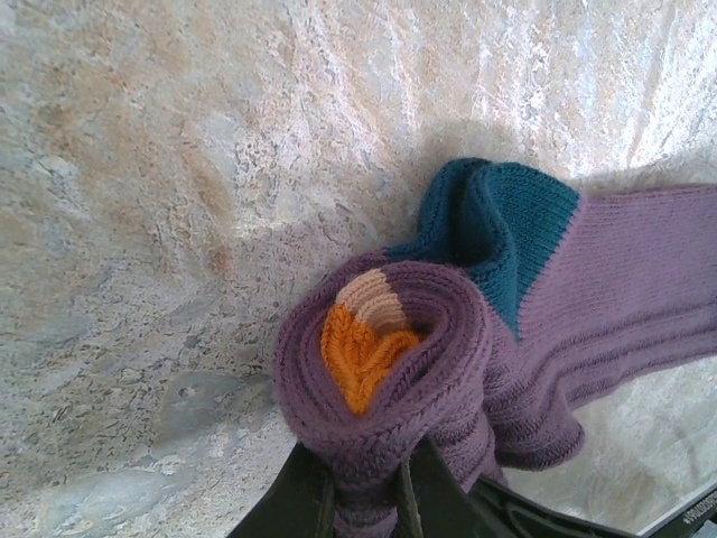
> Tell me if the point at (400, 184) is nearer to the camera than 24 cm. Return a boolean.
true
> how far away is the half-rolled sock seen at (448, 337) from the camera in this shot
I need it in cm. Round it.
Roughly 8 cm from the viewpoint.
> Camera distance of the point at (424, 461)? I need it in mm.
Maybe 66 mm.
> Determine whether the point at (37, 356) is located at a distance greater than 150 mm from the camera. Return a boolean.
false
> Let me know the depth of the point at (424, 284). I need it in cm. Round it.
That's 9 cm.
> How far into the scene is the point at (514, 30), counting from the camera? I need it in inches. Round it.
Maybe 4 in.
